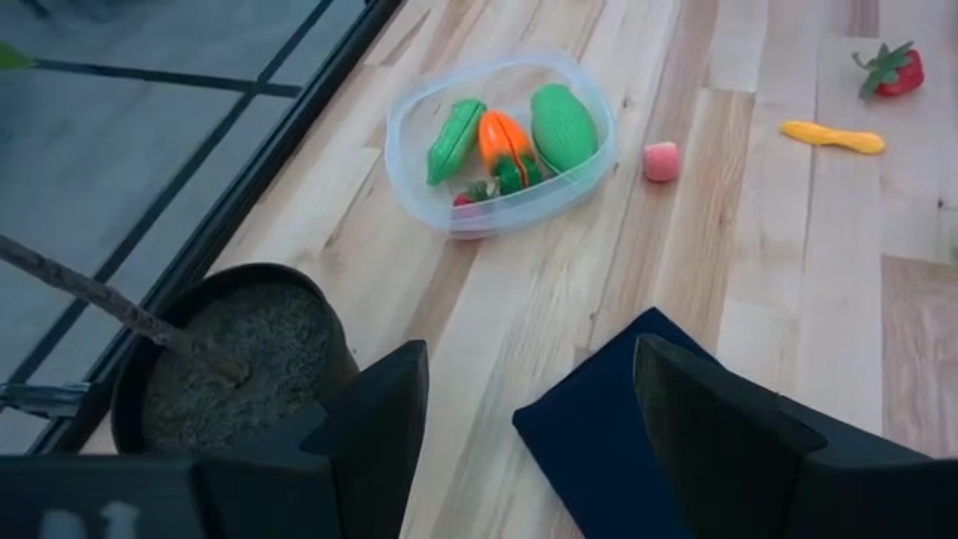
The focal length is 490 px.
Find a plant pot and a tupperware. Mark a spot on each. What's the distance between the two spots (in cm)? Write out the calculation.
Plant pot: at (258, 307), depth ~ 28.0 cm
Tupperware: at (503, 81), depth ~ 47.6 cm
Difference in the image plane ~ 25.7 cm
Depth difference = 47.6 - 28.0 = 19.6 cm
Straight-line distance = sqrt(difference in the image plane**2 + depth difference**2) = sqrt(25.7**2 + 19.6**2) = 32.3 cm
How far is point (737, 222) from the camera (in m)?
0.346
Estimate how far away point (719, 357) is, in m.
0.299
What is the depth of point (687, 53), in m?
0.448
